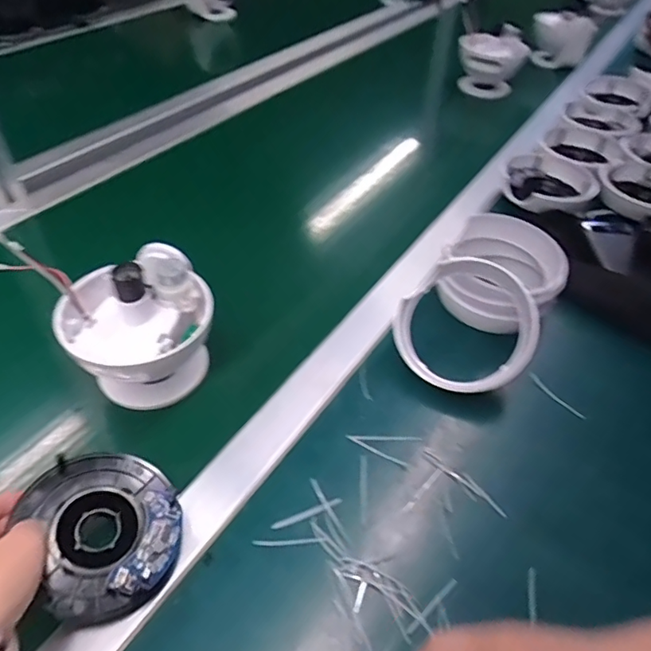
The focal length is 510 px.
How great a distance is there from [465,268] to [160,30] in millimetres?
1521

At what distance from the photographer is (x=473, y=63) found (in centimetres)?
93.7

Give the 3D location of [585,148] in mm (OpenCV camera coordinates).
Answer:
(395, -269, 783)

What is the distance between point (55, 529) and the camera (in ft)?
1.07

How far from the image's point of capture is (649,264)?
1.779ft

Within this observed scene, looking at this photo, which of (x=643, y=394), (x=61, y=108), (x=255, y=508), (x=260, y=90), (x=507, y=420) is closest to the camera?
(x=255, y=508)

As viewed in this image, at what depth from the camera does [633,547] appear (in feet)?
1.21

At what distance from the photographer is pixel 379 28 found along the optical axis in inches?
61.38

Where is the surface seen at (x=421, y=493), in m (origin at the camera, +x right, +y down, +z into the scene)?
(0.073, 0.127, 0.391)

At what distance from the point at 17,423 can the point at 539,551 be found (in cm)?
95.7

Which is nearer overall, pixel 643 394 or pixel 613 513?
pixel 613 513

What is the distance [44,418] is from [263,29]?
5.069ft

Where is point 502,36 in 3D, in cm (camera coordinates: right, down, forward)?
(32.0, -52.3, 93.0)

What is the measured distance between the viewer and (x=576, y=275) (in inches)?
21.56

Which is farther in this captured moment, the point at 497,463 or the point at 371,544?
the point at 497,463

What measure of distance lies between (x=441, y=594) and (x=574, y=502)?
0.433 feet

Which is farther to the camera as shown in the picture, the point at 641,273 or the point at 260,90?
the point at 260,90

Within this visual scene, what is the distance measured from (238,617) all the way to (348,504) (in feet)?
0.34

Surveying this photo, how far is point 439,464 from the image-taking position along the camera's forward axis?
40.9cm

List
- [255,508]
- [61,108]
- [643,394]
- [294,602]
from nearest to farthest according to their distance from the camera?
[294,602] < [255,508] < [643,394] < [61,108]

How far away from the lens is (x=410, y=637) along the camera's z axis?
12.67 inches

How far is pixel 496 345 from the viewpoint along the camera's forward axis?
1.718ft

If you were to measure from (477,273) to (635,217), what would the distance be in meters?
0.33
